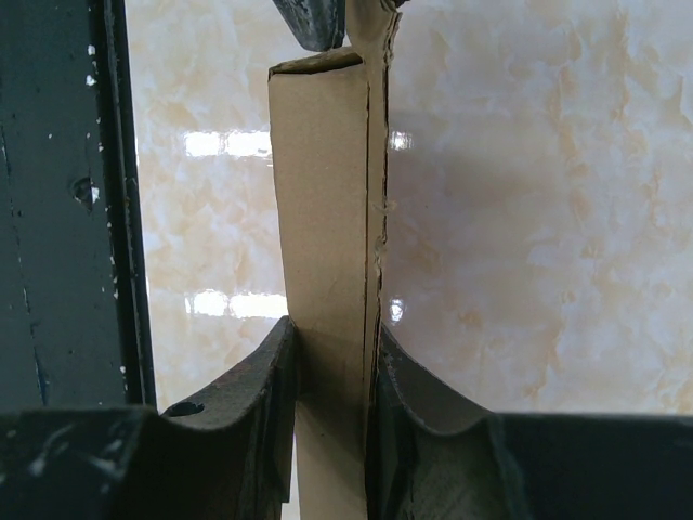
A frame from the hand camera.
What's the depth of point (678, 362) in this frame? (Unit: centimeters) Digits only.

25.1

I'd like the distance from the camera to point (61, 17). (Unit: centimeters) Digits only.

24.3

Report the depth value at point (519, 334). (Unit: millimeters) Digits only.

257

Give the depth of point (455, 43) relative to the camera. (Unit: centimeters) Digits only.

22.7

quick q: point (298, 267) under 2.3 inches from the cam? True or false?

false

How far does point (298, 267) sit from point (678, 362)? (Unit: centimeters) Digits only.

25.5

